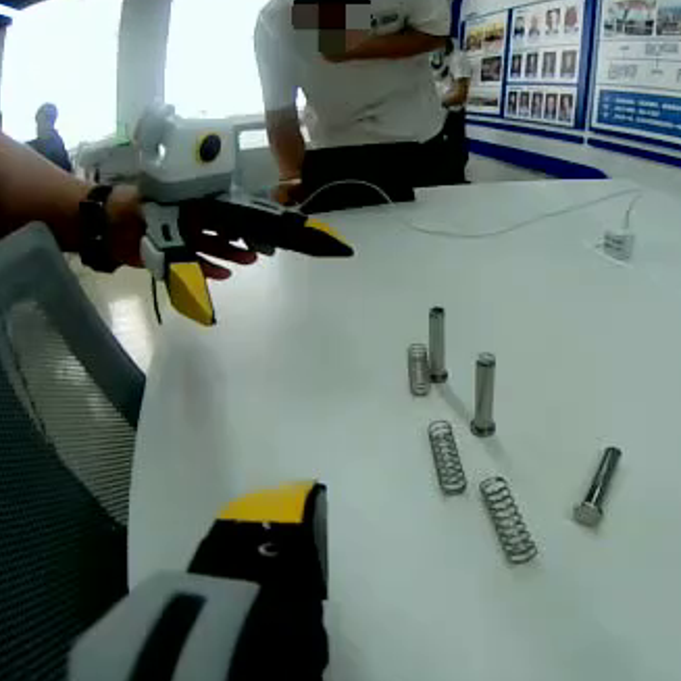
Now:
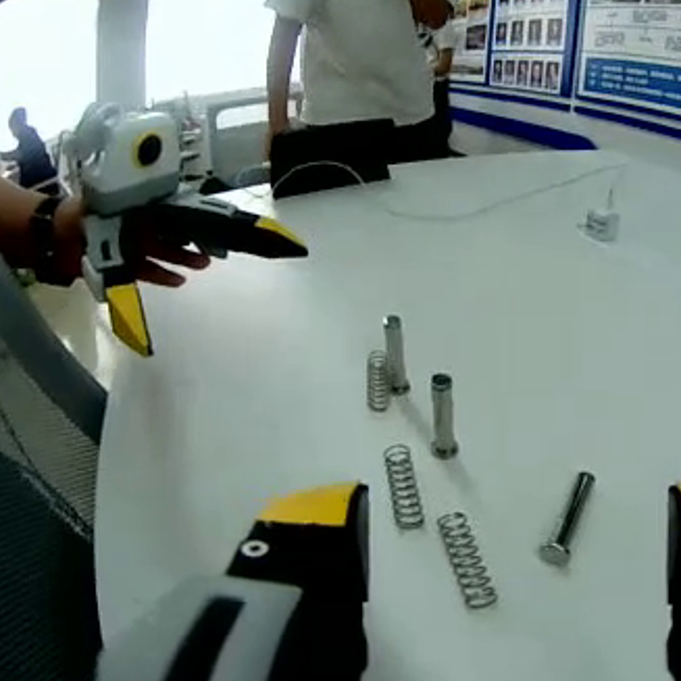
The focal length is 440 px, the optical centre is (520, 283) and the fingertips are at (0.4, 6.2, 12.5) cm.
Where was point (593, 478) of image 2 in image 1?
[619, 452]
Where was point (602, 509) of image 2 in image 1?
[629, 480]
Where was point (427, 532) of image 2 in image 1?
[470, 496]
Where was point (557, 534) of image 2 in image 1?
[588, 499]
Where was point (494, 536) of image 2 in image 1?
[529, 501]
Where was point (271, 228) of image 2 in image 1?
[320, 228]
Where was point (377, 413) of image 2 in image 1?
[419, 397]
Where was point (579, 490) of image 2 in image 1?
[607, 462]
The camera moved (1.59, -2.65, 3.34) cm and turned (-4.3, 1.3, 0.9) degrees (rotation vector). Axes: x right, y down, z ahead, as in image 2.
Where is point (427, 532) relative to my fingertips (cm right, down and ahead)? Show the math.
Same point in image 1: (470, 496)
Lens distortion: too large to triangulate
Estimated depth ~ 20.1 cm
Right of the camera ~ -4.8 cm
Down from the camera ~ 13.1 cm
From the fingertips = (right, down, depth) - fingertips = (-4.8, 13.1, 20.1) - (0.4, 6.2, 12.5) = (-5.2, 6.9, 7.6) cm
Is that point where the fingertips would close? no
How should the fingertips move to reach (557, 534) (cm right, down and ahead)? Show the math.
Same point in image 1: (588, 499)
Lens distortion: too large to triangulate
Estimated depth ~ 19.7 cm
Right of the camera ~ 1.9 cm
Down from the camera ~ 12.8 cm
From the fingertips = (right, down, depth) - fingertips = (1.9, 12.8, 19.7) - (0.4, 6.2, 12.5) = (1.5, 6.6, 7.2) cm
Is that point where the fingertips would close? no
